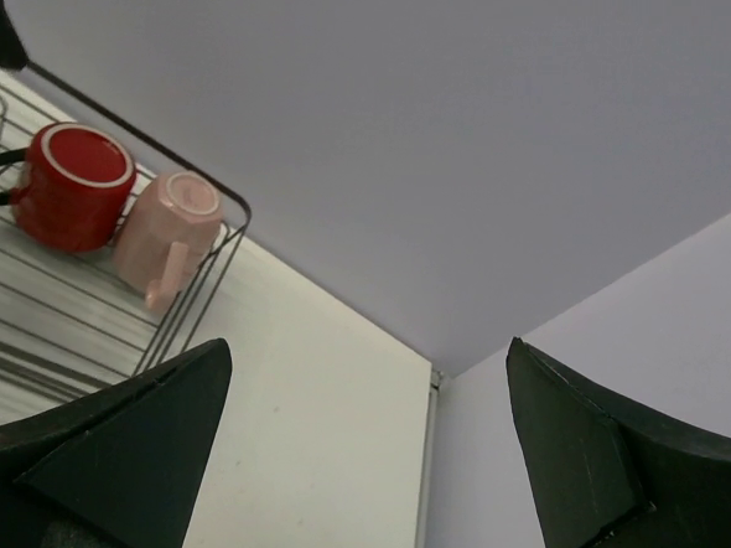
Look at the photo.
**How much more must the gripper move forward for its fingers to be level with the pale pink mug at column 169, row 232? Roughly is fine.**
approx. 9 inches

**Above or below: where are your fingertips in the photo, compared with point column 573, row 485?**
above

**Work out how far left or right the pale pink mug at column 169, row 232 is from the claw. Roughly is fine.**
left 7 inches

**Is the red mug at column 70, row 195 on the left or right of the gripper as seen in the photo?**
left

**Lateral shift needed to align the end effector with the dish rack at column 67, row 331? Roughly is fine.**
left 11 inches

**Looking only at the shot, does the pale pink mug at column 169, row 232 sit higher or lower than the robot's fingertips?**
higher

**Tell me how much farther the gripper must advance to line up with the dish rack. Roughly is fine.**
approx. 7 inches

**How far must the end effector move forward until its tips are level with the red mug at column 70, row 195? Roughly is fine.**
approx. 9 inches

